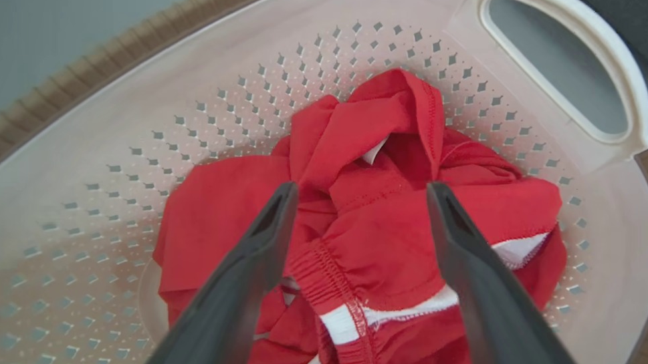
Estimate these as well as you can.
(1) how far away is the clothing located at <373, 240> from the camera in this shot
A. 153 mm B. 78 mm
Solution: A.
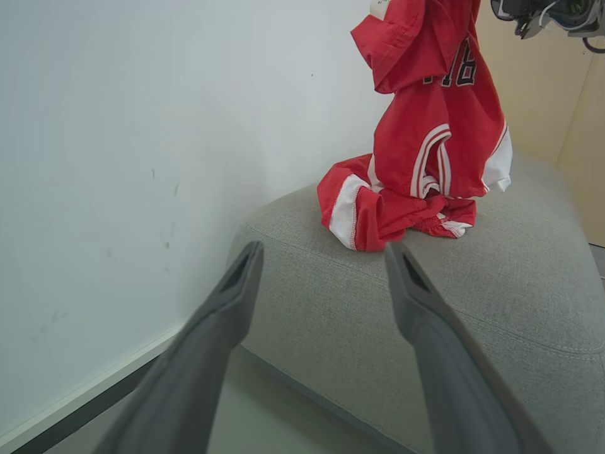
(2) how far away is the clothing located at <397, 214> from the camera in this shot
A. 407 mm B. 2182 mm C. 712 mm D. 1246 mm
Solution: A.
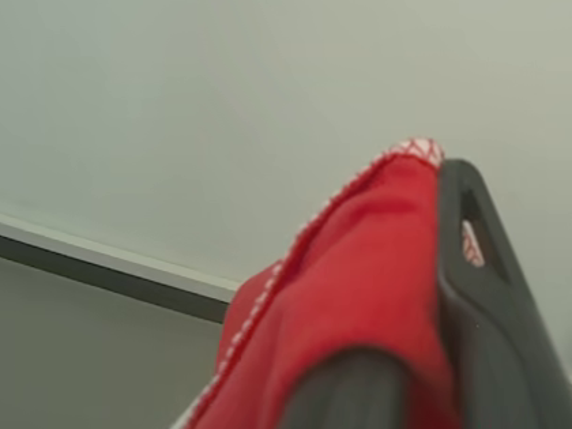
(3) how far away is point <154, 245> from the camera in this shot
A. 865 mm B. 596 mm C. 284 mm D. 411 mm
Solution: A.
